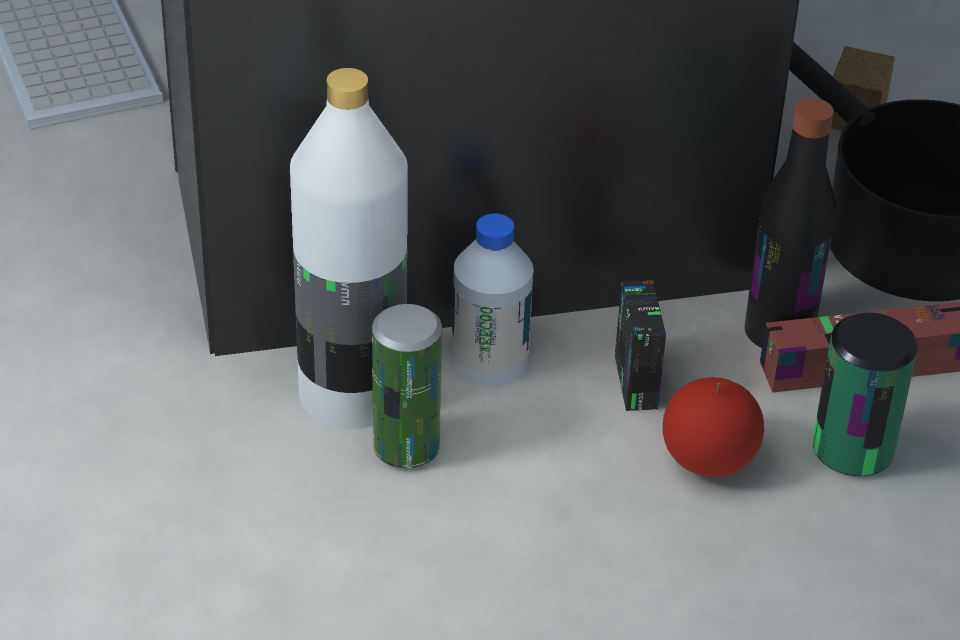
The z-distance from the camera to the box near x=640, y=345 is 5.6 feet.
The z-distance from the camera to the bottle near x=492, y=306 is 5.6 feet.
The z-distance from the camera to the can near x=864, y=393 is 5.4 feet.
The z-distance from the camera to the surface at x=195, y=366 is 5.9 feet.
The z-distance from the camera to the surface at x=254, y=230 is 5.6 feet.
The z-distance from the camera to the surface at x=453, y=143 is 5.6 feet.
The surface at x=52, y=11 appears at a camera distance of 7.0 feet.
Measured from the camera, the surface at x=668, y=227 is 5.9 feet away.
